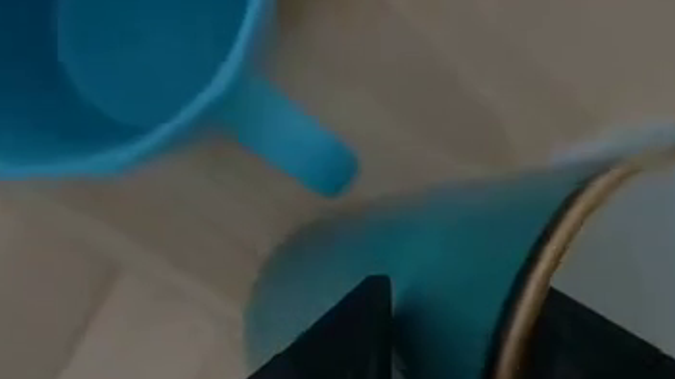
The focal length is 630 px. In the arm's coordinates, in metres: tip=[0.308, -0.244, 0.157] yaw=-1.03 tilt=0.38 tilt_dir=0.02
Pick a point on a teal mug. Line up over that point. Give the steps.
Teal mug: at (445, 293)
Going straight down, the gripper lands at: (458, 308)
Gap right in the image ≈ -0.006 m
Gap up in the image ≈ 0.005 m
Image right, in the arm's axes = (cos(yaw), sin(yaw)) = (cos(-1.03), sin(-1.03)) = (0.515, -0.857)
Image up, in the arm's axes = (-sin(yaw), cos(yaw)) = (0.857, 0.515)
Move = gap right × image right + gap up × image up = -0.006 × (0.515, -0.857) + 0.005 × (0.857, 0.515) = (0.001, 0.008) m
New position = tip + move = (0.308, -0.244) + (0.001, 0.008) = (0.309, -0.236) m
Length of the move = √(0.001² + 0.008²) = 0.008 m
Already lined up (within 0.02 m)? 0.008 < 0.02, so yes
